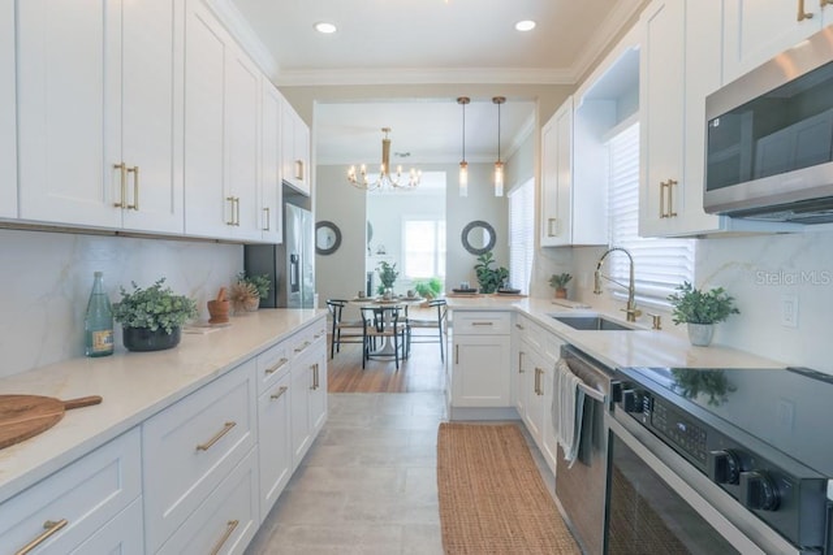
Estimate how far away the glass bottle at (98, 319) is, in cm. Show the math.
Edges: (97, 271), (99, 356)
Physical span ≈ 32.1 cm
Span in the image = sqrt((99 - 97)^2 + (356 - 271)^2) = 85 px
Focal length ≈ 430 px
Distance from the camera = focal length * physical span / span in the image = 430 * 32.1 / 85 = 162.4 cm
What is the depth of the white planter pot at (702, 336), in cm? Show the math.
Edges: (687, 330), (715, 330)
Physical span ≈ 11.6 cm
Span in the image = 715 - 687 = 28 px
Distance from the camera = focal length * physical span / span in the image = 430 * 11.6 / 28 = 178.1 cm
